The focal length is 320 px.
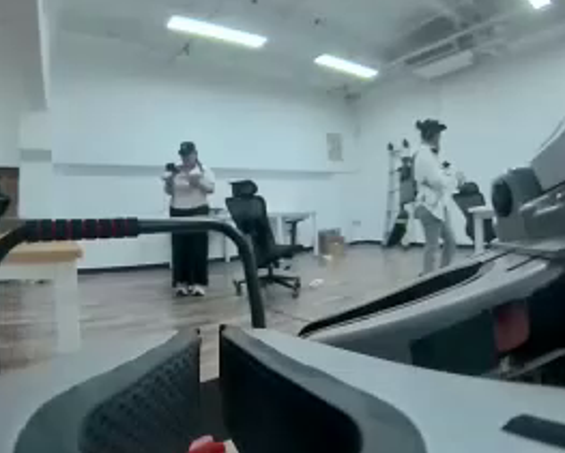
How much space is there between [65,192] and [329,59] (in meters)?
4.111

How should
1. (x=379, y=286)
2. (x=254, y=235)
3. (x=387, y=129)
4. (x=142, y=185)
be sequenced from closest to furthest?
(x=254, y=235), (x=379, y=286), (x=142, y=185), (x=387, y=129)

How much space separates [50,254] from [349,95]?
689.0 cm

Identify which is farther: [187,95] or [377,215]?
[377,215]

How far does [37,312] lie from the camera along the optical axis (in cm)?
223.0

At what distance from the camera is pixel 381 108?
6219 millimetres

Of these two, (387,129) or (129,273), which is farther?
(387,129)

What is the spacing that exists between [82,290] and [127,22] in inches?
135.38

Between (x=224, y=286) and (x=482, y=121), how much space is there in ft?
15.466

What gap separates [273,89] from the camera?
5.458 m

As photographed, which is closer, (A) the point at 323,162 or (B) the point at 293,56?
(B) the point at 293,56

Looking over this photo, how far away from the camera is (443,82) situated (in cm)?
530.2

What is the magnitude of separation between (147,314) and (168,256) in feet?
6.842

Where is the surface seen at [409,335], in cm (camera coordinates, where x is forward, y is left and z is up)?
(14.0, -5.4, -4.7)

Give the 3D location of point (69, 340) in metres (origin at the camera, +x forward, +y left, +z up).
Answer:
(0.742, 0.540, -0.326)

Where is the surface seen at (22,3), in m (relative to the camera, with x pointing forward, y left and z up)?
(1.284, 1.550, 1.352)

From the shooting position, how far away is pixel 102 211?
3931 mm

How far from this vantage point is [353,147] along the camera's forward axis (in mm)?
6812

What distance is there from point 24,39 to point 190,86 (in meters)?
2.986

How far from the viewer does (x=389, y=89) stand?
19.758ft

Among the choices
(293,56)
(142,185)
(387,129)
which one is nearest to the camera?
(142,185)

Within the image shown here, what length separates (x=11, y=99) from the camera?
9.878ft

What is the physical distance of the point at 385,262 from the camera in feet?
16.294
